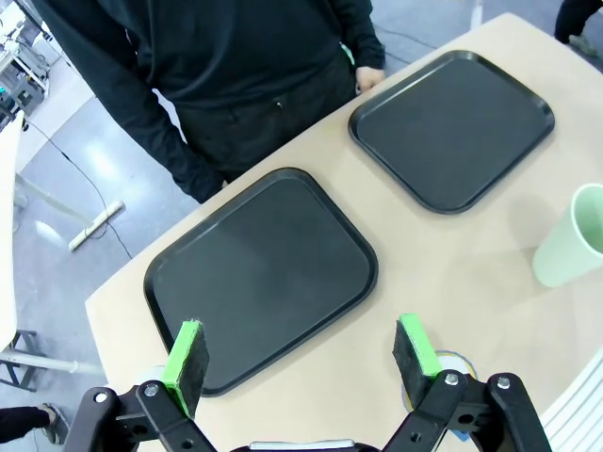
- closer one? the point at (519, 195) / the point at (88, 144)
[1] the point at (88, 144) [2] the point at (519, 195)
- 2
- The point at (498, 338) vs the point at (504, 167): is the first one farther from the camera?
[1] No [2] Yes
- 1
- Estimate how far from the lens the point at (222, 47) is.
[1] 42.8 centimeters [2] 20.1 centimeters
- 1
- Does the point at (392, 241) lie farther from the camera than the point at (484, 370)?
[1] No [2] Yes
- 2
